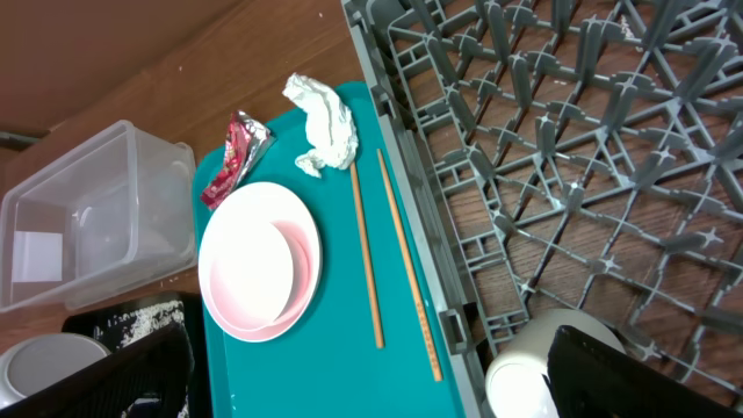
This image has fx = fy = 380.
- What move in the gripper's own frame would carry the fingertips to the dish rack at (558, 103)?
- Right 15.8 centimetres, up 2.0 centimetres, forward 25.1 centimetres.
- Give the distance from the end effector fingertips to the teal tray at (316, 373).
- 34.9 centimetres.
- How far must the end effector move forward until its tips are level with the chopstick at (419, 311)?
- 21.8 centimetres.
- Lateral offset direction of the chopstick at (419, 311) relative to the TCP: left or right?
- Right.
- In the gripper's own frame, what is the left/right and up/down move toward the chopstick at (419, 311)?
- Right 4.8 centimetres, down 17.2 centimetres.
